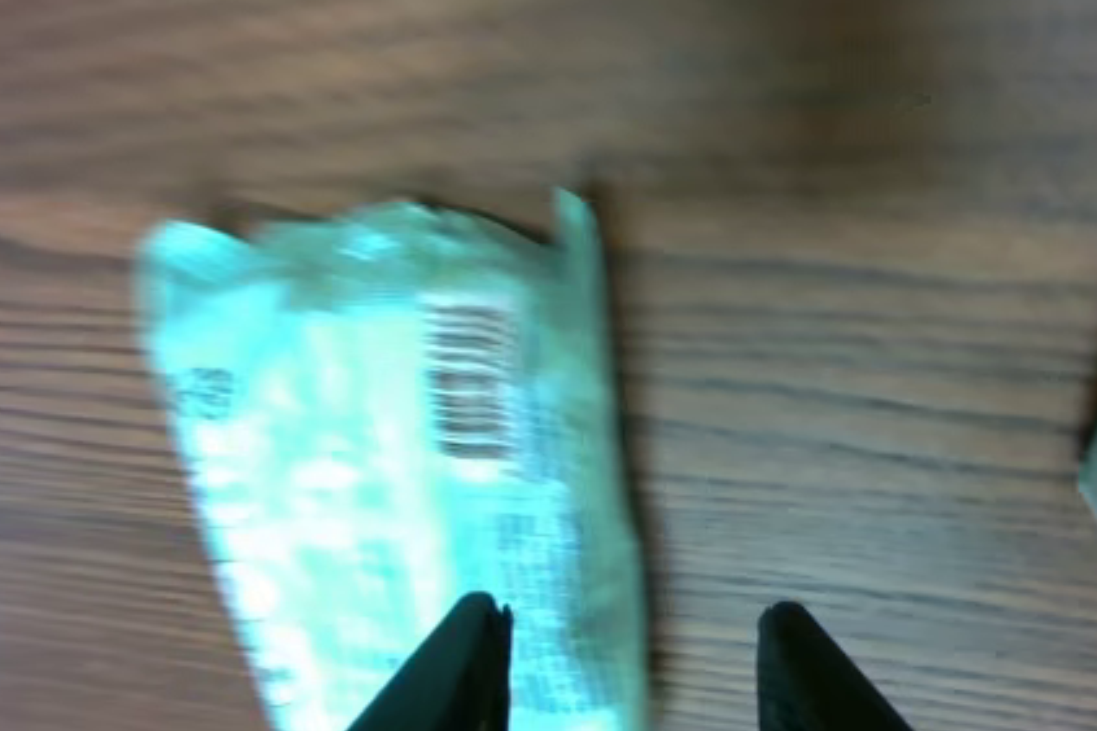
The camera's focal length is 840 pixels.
Operator: If you read the photo like a line of English text, does the green packet at pixel x=379, y=340 come before or after the middle?
[A] before
[B] after
Robot: [A]
Operator: Pushing the green packet at pixel x=379, y=340 rightward: does that bring it nearer the image centre?
[A] yes
[B] no
Robot: [A]
